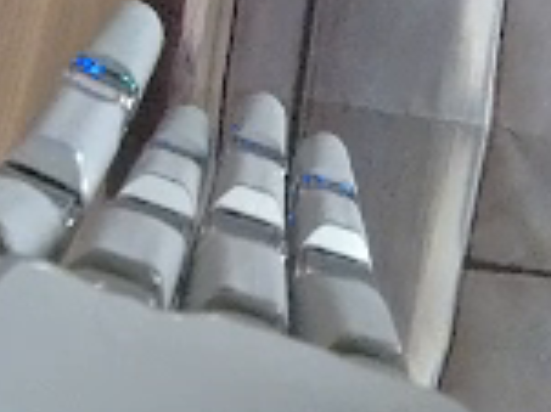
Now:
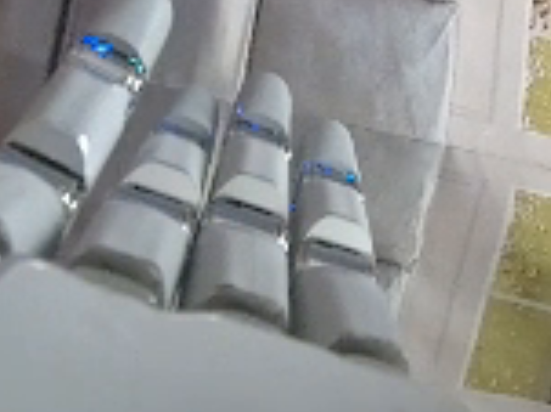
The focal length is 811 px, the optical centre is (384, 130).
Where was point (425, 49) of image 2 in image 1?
out of view
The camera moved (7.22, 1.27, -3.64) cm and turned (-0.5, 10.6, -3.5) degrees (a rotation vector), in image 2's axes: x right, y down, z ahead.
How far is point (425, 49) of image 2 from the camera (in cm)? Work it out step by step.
In image 1: out of view, so can't triangulate
Depth by eye ≈ 59.2 cm
